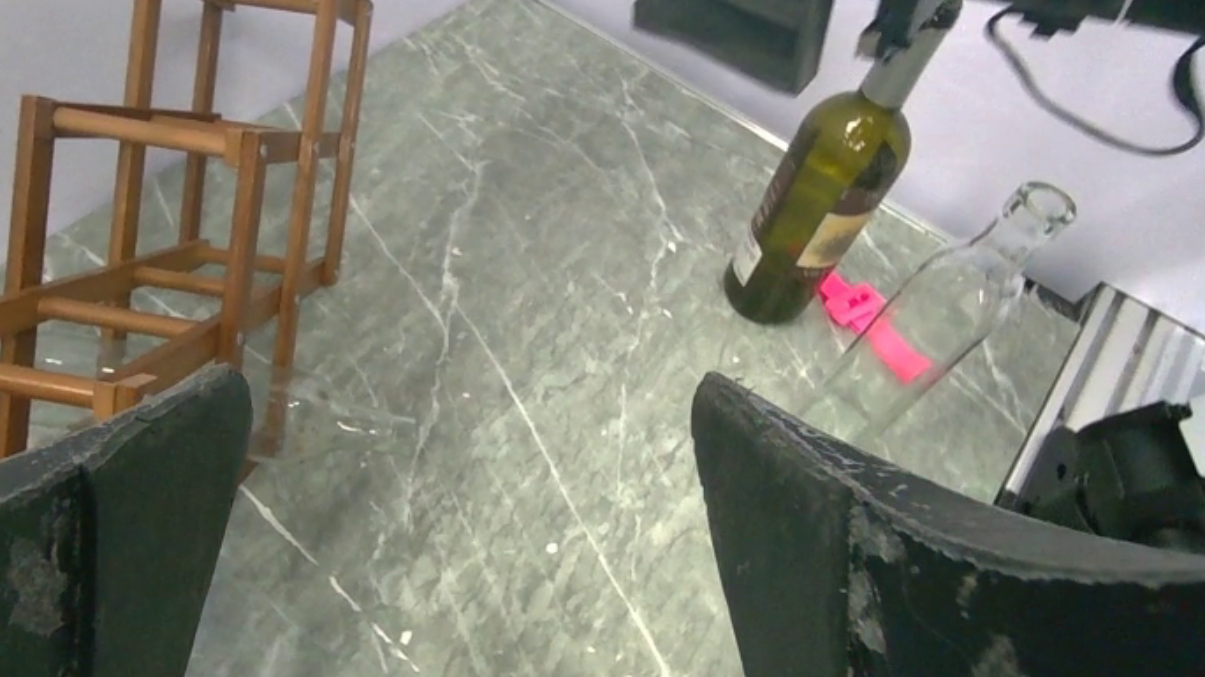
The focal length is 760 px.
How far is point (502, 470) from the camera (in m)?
0.551
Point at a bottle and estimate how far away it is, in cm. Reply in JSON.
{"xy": [839, 166], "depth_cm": 50.3}
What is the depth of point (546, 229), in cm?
68.9
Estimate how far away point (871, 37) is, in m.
0.264
